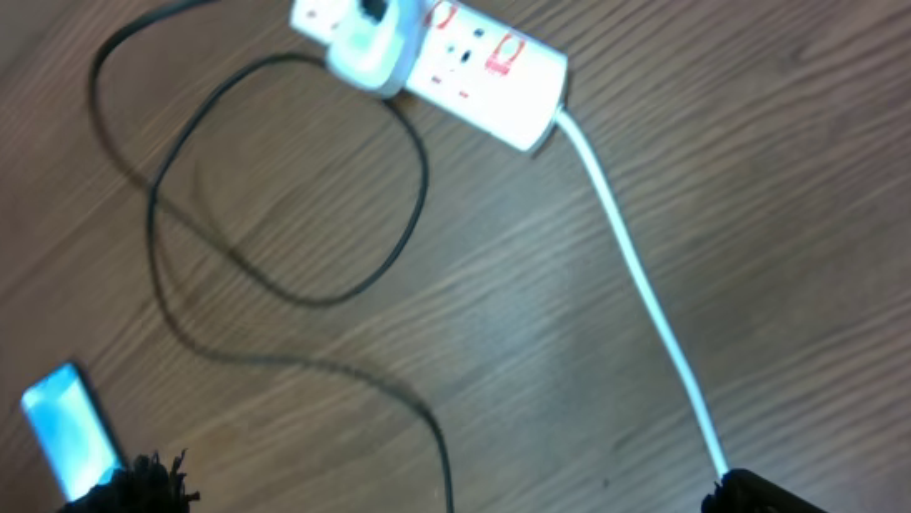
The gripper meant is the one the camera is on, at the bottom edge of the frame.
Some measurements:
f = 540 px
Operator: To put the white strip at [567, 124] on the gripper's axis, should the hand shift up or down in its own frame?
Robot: Go up.
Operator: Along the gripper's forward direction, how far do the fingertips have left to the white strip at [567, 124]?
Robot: That'd be 299 millimeters.
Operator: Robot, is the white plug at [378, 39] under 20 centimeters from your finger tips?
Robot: no
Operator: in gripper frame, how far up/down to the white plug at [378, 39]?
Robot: Move the gripper 79 millimeters up.
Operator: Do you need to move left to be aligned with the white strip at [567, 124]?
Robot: no
